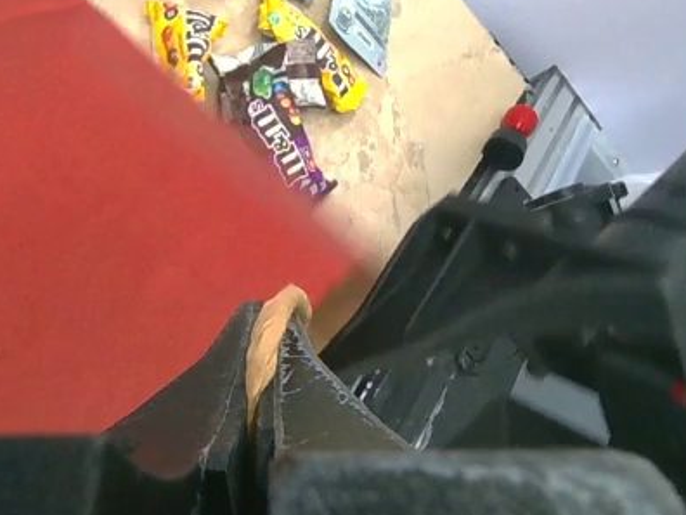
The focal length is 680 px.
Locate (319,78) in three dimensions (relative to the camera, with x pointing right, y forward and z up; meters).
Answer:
(-0.020, 0.556, 0.150)

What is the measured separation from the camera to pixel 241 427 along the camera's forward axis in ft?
0.27

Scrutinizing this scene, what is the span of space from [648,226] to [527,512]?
24.7 cm

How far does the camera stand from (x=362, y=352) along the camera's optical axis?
238mm

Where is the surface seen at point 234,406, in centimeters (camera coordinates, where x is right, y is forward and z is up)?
(-1.4, 8.8, -1.9)

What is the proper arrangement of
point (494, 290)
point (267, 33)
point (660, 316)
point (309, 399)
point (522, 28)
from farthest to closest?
1. point (522, 28)
2. point (267, 33)
3. point (494, 290)
4. point (660, 316)
5. point (309, 399)

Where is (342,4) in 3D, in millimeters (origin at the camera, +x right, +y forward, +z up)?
(-1, 599, 231)

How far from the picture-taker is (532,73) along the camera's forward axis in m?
0.81

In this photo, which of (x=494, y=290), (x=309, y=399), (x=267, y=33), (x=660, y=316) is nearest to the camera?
(x=309, y=399)

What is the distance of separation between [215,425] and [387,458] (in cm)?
5.2

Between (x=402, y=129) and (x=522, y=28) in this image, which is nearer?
(x=402, y=129)

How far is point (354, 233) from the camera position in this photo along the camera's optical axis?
1.875 feet

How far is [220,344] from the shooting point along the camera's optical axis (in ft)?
0.38

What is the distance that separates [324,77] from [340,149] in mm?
64

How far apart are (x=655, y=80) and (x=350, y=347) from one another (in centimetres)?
66.1

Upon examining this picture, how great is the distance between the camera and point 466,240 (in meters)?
0.24

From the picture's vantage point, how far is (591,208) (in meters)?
0.53

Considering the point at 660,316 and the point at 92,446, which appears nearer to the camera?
the point at 92,446

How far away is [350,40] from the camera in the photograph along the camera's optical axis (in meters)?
0.60

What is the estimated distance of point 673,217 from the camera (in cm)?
25.2

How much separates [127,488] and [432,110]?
65.8 centimetres

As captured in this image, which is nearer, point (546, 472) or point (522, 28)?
point (546, 472)

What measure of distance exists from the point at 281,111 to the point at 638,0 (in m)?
0.43
